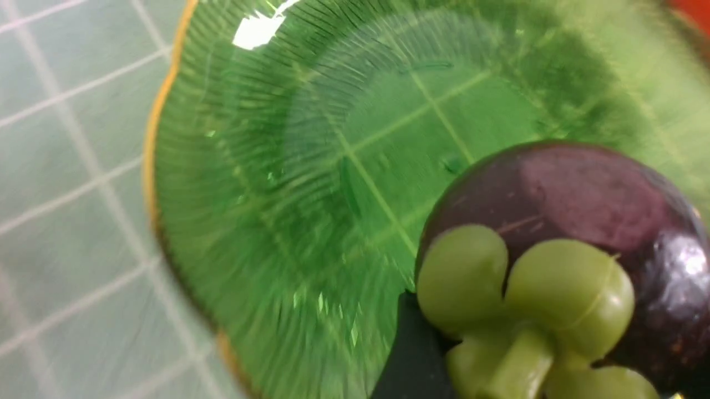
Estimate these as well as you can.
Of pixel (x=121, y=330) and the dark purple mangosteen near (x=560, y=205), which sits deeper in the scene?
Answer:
Pixel (x=121, y=330).
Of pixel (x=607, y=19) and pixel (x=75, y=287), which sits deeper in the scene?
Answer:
Pixel (x=607, y=19).
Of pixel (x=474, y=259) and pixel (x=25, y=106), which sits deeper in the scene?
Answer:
Pixel (x=25, y=106).
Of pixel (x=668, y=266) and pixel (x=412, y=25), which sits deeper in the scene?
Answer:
Pixel (x=412, y=25).
